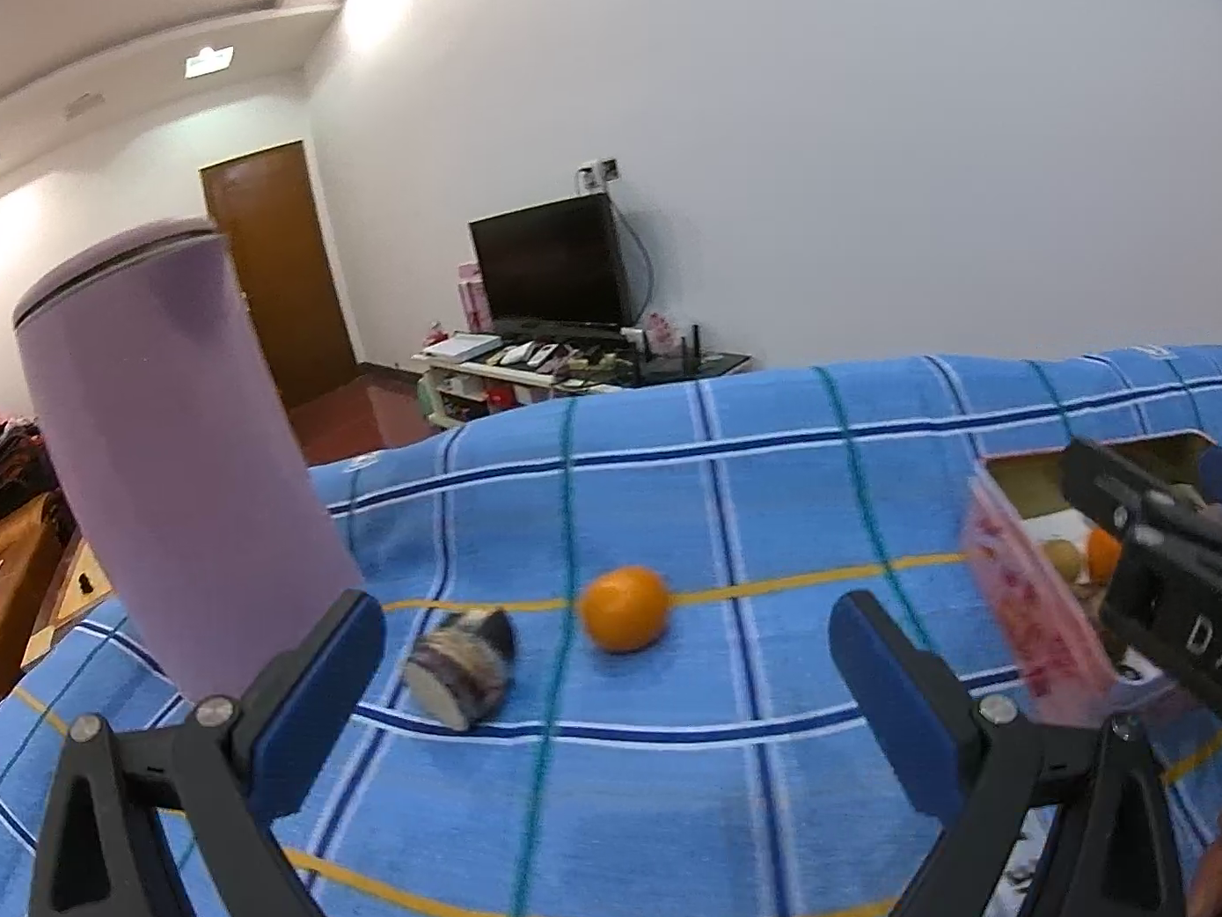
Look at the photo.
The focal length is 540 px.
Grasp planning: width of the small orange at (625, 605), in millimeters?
The small orange at (625, 605) measures 42 millimeters across.

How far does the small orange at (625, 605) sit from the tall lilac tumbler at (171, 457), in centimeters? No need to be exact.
As the crow flies, the tall lilac tumbler at (171, 457) to the small orange at (625, 605) is 20 centimeters.

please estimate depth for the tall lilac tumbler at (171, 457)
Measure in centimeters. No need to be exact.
In this image, the depth of the tall lilac tumbler at (171, 457) is roughly 17 centimeters.

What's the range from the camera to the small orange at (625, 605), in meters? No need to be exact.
Along the camera's viewing axis, the small orange at (625, 605) is 0.22 meters out.

